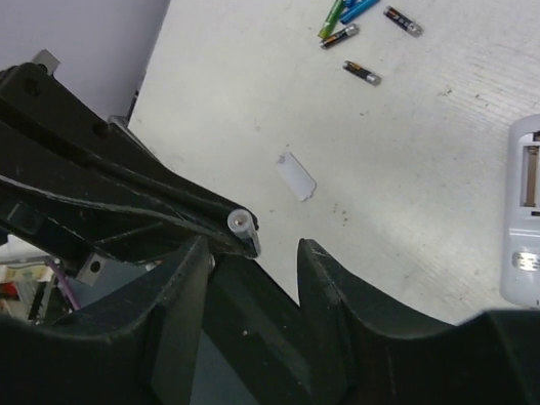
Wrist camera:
Say the depth of the spot at pixel (x=295, y=19).
A. 46.5 cm
B. 75.2 cm
Answer: A
Say the depth of the spot at pixel (x=398, y=47).
A. 20.7 cm
B. 38.3 cm
Answer: B
Say the depth of the spot at pixel (x=509, y=228).
A. 30.7 cm
B. 61.9 cm
Answer: A
Say the depth of the spot at pixel (x=360, y=264).
A. 40.7 cm
B. 27.2 cm
Answer: A
Say the depth of the spot at pixel (x=280, y=333).
A. 199.1 cm
B. 47.1 cm
C. 96.9 cm
D. 409.4 cm
Answer: B
